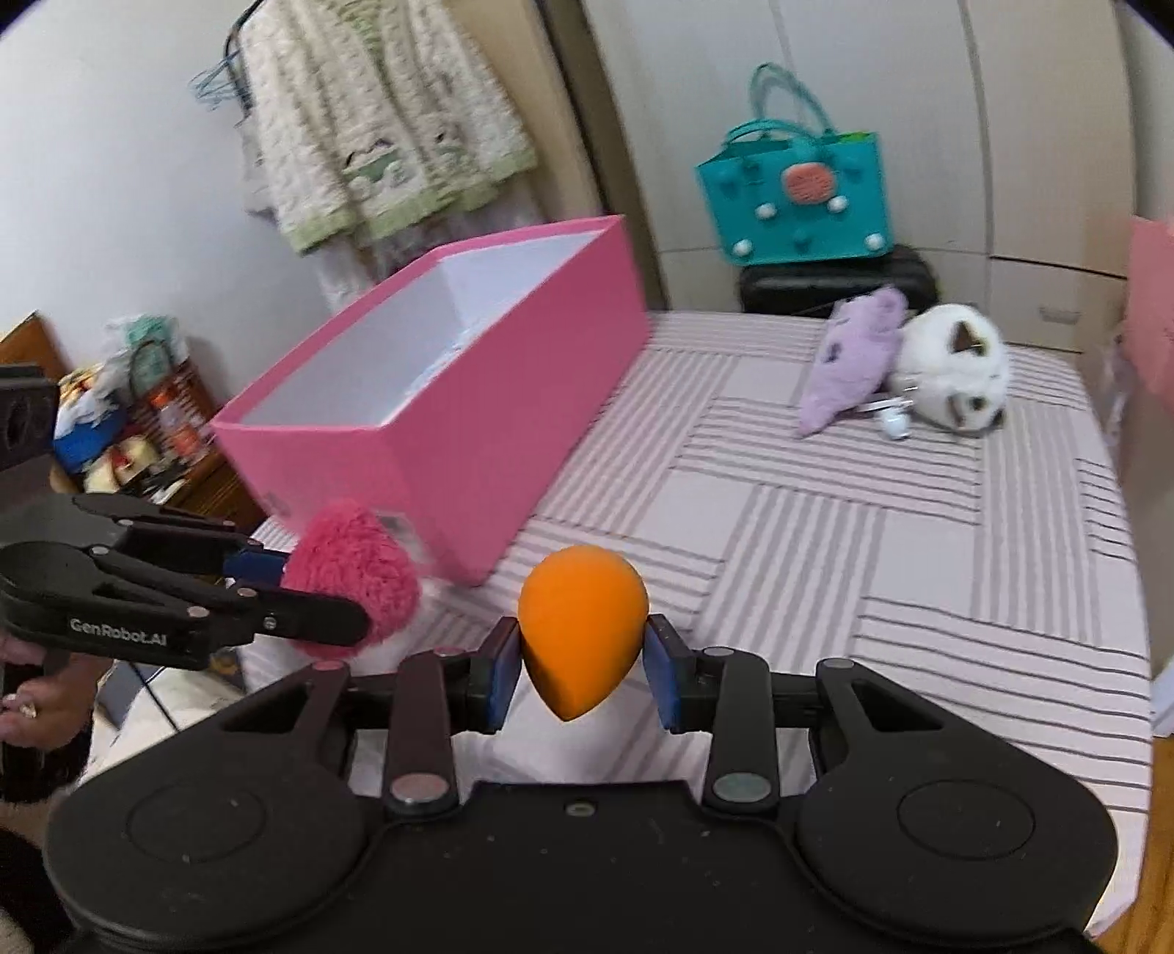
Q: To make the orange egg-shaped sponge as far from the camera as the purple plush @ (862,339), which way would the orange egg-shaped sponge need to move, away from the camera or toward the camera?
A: away from the camera
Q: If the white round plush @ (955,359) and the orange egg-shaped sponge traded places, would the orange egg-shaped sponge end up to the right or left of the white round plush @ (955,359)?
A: right
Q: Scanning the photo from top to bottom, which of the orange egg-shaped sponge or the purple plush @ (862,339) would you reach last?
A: the orange egg-shaped sponge
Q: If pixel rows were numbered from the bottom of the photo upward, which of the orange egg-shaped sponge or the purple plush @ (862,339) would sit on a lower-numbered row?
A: the orange egg-shaped sponge
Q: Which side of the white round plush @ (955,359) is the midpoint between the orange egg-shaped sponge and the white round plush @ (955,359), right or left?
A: left
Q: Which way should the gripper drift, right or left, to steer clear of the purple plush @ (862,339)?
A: left
